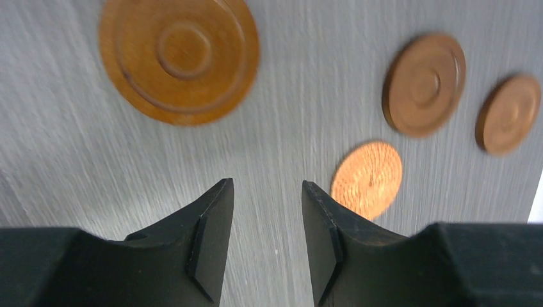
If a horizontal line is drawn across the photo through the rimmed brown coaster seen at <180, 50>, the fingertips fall below it.
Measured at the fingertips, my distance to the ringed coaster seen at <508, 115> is 39 centimetres.
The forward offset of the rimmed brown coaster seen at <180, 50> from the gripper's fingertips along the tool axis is 10 centimetres.
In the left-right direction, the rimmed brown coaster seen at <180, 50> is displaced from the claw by 6 centimetres left.
